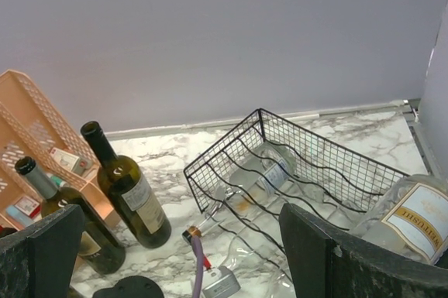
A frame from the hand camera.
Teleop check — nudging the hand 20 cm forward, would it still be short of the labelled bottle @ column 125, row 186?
Yes.
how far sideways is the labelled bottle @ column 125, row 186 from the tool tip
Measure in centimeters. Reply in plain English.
That's 10.5 cm left.
